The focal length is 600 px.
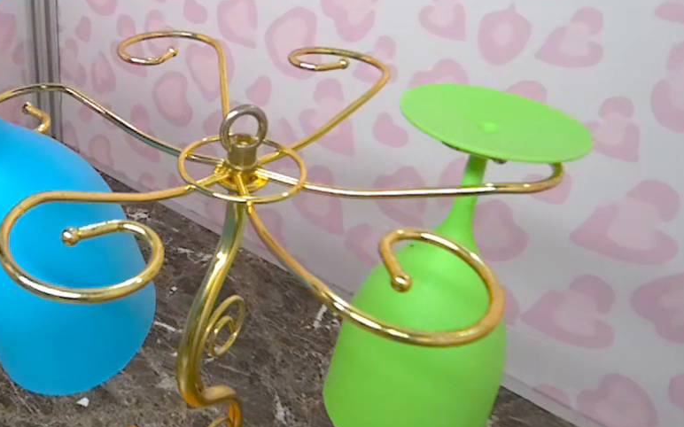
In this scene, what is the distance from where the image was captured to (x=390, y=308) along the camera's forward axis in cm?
31.9

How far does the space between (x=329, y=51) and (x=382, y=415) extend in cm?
18.9

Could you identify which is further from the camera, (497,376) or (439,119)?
(497,376)

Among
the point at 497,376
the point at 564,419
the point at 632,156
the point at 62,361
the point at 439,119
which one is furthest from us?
the point at 564,419

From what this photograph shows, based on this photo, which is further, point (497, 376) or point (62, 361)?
point (497, 376)

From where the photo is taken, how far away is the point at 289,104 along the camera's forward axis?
0.690 meters

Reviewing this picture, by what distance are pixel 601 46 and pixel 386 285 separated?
1.083 feet

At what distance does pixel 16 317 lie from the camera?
0.676 feet

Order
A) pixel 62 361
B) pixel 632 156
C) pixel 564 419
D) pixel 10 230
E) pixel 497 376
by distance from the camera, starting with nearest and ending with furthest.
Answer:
pixel 10 230 < pixel 62 361 < pixel 497 376 < pixel 632 156 < pixel 564 419

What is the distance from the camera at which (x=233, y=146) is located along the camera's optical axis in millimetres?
255

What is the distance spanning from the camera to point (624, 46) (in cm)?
55.1

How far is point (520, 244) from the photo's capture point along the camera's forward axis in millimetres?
648

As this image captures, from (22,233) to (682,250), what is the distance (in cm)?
54.6

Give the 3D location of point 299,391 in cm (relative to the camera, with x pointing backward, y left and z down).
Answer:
(-59.4, 4.7, 15.8)

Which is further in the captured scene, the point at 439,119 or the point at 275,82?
the point at 275,82

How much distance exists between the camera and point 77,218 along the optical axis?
21.3cm

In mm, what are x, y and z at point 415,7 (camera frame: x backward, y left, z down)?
(-597, -61, -182)

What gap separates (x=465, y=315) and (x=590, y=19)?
13.20 inches

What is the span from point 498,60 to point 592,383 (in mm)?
302

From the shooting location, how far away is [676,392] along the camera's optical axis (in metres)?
0.645

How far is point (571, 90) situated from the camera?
0.578 meters

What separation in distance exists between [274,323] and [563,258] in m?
0.275

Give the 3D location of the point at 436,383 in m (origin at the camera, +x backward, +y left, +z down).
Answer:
(-0.314, -0.039, 0.074)
